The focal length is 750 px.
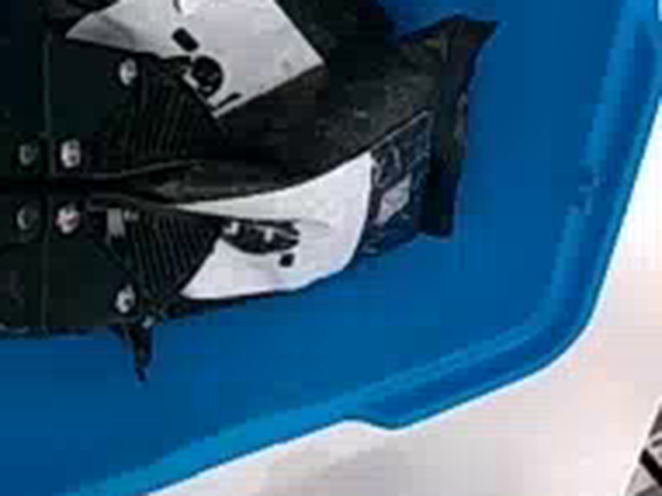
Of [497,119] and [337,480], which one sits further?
[337,480]

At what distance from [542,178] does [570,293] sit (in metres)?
0.042

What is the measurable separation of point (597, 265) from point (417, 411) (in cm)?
7.3

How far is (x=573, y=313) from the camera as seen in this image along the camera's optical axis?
24.5cm

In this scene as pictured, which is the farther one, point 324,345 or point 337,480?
point 337,480

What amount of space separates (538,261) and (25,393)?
0.156 metres

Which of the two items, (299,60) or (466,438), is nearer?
(299,60)

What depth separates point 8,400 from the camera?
22.3cm

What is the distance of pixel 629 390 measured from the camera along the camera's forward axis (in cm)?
47.2

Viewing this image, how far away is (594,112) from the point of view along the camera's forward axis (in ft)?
0.656

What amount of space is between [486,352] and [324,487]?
17.2 cm

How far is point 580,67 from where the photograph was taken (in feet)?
0.650

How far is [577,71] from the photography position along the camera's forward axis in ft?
0.655

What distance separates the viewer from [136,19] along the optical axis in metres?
0.170

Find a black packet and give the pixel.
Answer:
(320, 223)

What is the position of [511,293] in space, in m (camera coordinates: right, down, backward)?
(0.062, 0.016, -0.253)

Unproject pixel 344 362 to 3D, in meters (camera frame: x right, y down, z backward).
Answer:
(0.005, 0.035, -0.239)

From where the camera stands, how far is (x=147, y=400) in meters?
0.227
